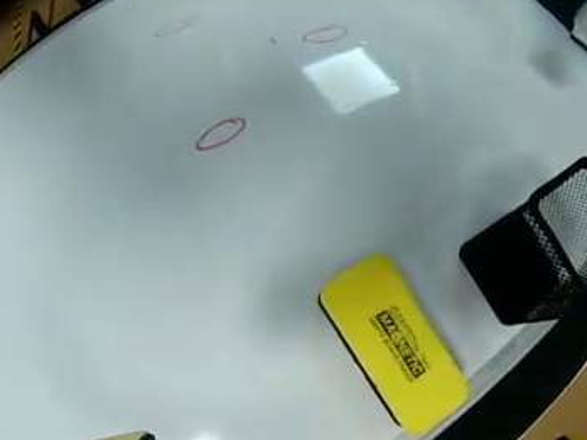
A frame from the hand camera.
| the surface at 282,228 depth (from camera) | 245 millimeters |
| farthest of the surface at 196,280 and the surface at 194,39 | the surface at 194,39 |
| the surface at 230,314 depth value | 224 millimeters |
